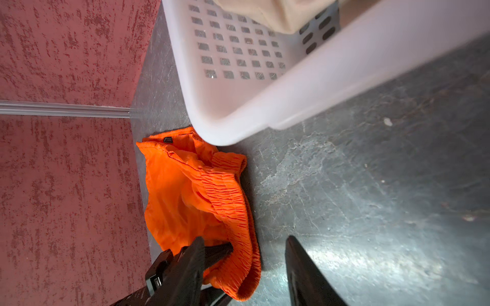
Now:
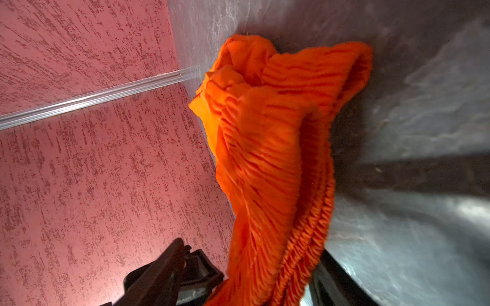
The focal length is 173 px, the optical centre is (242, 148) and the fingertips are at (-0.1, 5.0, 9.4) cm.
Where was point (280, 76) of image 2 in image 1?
[219, 163]
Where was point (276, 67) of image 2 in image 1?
[217, 159]
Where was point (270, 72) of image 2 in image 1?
[215, 161]
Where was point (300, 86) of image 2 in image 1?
[226, 168]
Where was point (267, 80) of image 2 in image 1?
[214, 164]
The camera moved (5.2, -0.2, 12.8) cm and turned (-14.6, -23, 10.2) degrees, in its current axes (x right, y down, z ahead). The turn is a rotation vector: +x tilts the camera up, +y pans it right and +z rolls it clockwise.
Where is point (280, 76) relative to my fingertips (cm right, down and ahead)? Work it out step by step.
Match in image 1: (219, 163)
Lens distortion: small, but non-square pixels can throw off triangulation
Depth by eye: about 9.1 cm
Right of the camera: about 2.0 cm
Down from the camera: about -3.6 cm
From the fingertips = (right, down, depth) - fingertips = (2.0, -3.6, 9.1) - (-0.1, 5.0, 9.4) = (2.1, -8.6, -0.3) cm
If I closed now, would that point be between the fingertips? no
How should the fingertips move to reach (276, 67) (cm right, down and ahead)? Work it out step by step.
Match in image 1: (217, 159)
Lens distortion: small, but non-square pixels can throw off triangulation
Depth by eye: about 9.4 cm
Right of the camera: about 1.9 cm
Down from the camera: about -4.2 cm
From the fingertips = (right, down, depth) - fingertips = (1.9, -4.2, 9.4) - (-0.1, 5.0, 9.4) = (2.0, -9.2, 0.0) cm
If I closed now, would that point be between the fingertips? no
